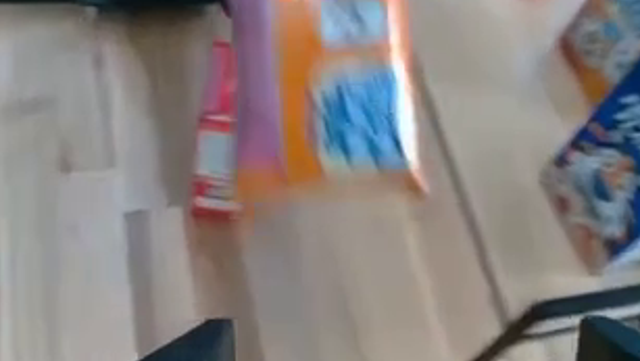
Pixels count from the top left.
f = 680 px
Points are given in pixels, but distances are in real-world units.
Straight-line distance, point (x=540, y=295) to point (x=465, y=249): 183 millimetres.
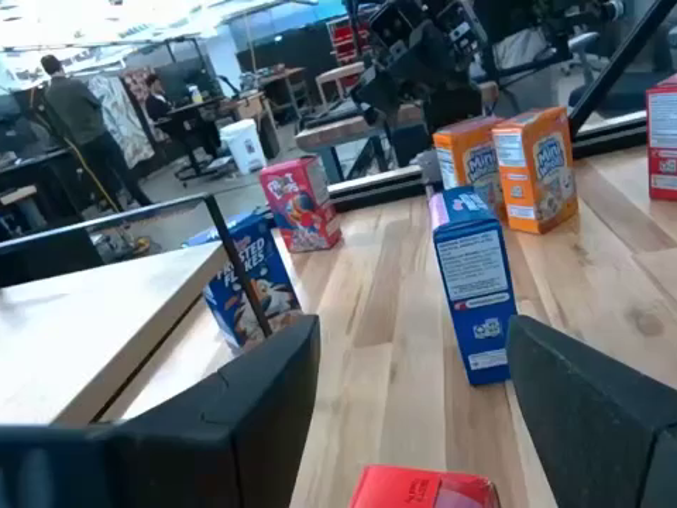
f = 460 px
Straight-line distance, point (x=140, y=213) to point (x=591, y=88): 618 millimetres.
